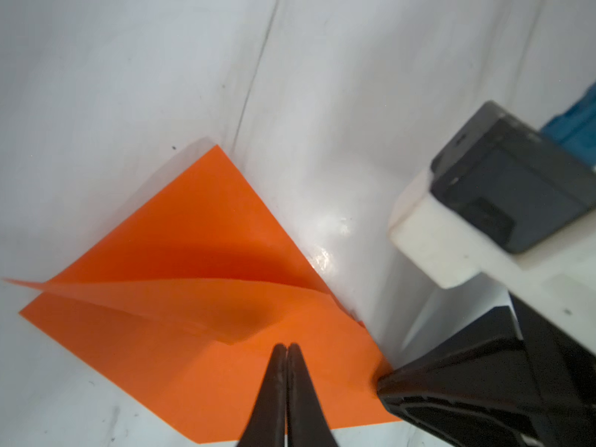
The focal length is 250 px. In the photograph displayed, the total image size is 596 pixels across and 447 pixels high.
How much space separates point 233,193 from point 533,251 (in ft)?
0.323

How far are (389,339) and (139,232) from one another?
0.140 meters

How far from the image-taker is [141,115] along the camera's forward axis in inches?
3.60

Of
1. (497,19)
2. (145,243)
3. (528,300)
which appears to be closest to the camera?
(528,300)

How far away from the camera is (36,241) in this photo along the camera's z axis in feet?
0.297

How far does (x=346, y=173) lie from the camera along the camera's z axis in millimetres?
119

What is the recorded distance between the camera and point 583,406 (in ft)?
0.263

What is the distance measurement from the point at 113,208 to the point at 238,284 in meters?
0.058

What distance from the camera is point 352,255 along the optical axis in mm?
129

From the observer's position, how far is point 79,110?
0.086 meters

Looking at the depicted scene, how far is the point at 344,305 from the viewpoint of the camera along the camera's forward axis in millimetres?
135

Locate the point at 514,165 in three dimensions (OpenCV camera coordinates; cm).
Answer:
(5.2, -1.3, 6.2)

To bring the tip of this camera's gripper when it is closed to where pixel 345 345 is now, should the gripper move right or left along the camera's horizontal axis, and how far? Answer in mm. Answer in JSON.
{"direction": "right", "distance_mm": 31}

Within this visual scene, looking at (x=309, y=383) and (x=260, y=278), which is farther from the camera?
(x=260, y=278)

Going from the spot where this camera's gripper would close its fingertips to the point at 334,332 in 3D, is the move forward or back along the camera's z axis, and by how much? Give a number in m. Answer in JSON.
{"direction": "forward", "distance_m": 0.038}

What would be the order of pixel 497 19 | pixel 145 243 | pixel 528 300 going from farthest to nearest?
pixel 497 19 → pixel 145 243 → pixel 528 300

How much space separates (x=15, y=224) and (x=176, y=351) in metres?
0.078

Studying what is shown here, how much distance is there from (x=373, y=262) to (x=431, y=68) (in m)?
0.091

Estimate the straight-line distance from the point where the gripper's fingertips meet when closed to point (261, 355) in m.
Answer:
0.037

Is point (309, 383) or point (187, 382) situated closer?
point (309, 383)

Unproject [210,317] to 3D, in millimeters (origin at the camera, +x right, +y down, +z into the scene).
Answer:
(-40, 40, 113)

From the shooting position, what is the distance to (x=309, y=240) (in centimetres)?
12.1

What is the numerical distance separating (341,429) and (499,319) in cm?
10.5

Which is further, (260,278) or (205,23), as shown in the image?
(260,278)

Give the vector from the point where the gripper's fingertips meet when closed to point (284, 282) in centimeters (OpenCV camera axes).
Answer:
(-0.1, -2.3, 2.5)

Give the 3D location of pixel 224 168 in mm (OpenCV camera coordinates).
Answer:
(-31, -22, 103)

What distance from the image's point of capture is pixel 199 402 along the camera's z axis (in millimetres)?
123
